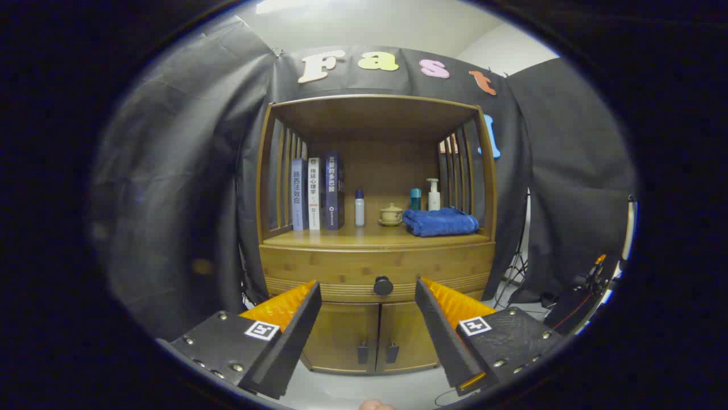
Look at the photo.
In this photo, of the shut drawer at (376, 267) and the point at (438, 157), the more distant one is the point at (438, 157).
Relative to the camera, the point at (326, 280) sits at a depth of 35.7 cm.
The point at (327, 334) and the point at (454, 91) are 133.5 cm apart.
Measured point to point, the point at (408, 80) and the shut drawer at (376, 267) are 102.4 cm apart.
